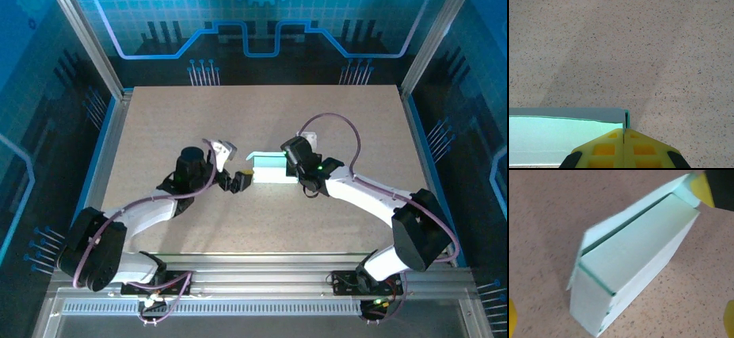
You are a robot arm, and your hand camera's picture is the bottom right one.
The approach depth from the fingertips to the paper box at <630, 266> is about 6.8 cm.
